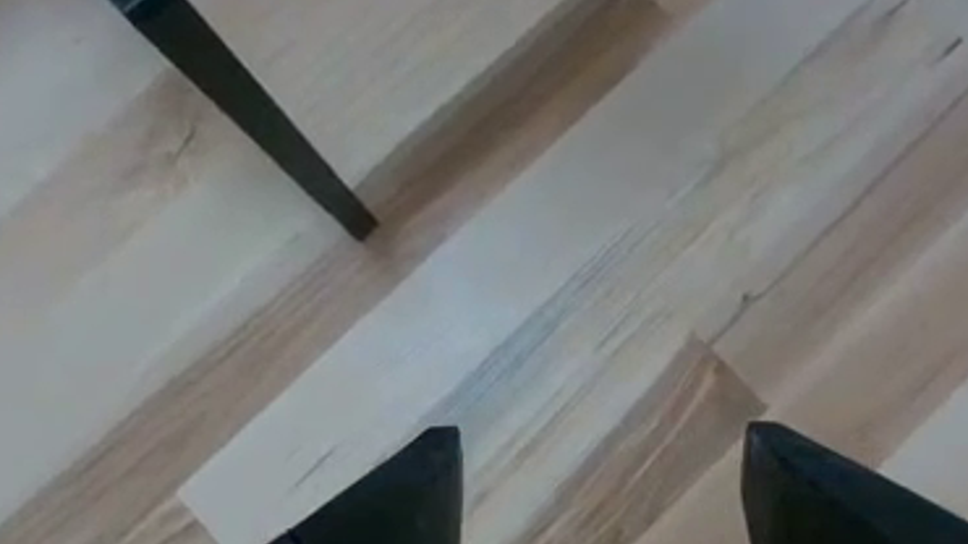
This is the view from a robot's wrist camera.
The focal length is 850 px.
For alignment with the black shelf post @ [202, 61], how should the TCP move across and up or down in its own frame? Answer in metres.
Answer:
0.082 m left; 0.045 m up
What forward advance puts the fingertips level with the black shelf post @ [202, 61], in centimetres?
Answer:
9.8 cm
